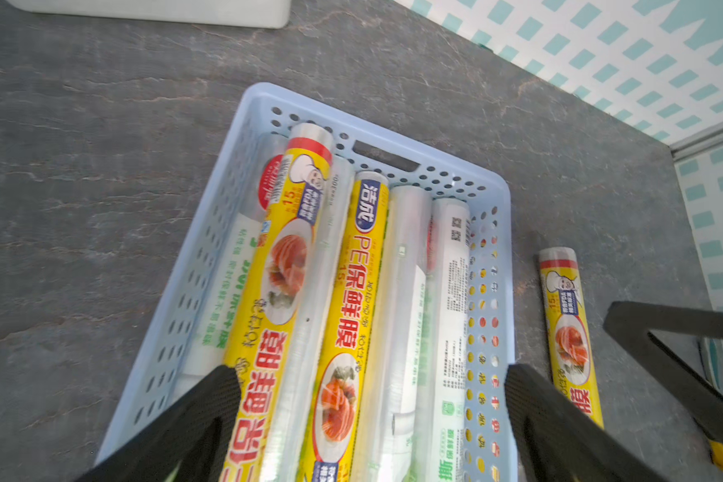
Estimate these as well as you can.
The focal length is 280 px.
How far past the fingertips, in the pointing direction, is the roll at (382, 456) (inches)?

2.0

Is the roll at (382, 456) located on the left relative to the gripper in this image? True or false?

false

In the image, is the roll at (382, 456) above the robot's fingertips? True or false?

false

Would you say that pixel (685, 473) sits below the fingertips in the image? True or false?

true

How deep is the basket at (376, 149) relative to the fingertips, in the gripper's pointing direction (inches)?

7.9

